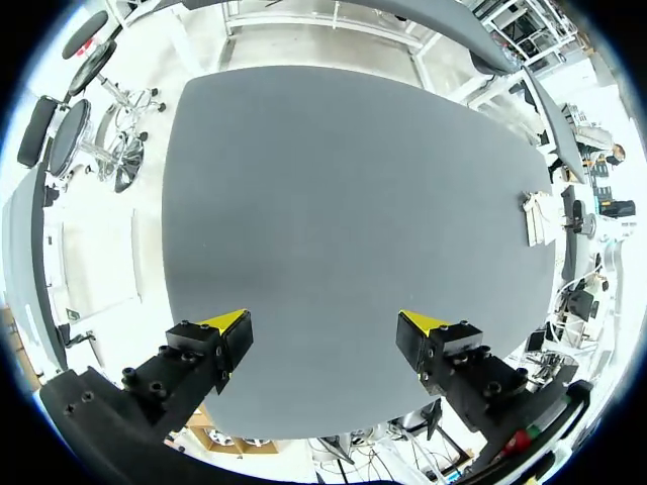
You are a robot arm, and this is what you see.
Q1. the depth at the spot at 158,128? (Unit: inches) Leave out the unit.
A1. 35.4

Q2. Distance of the spot at 274,197 from the lens? (Unit: inches) Leave out the unit.
A2. 11.0

Q3. How far is the spot at 274,197 from the spot at 376,311? (Unit: inches) Leave out the unit.
A3. 8.8

Q4. Based on this photo, what's the distance between the spot at 224,170 and the spot at 158,128? (Unit: inches) Leave out the unit.
A4. 49.0

Q5. camera to the spot at 320,122 distance pls
(Unit: inches) Leave out the unit.
A5. 11.5

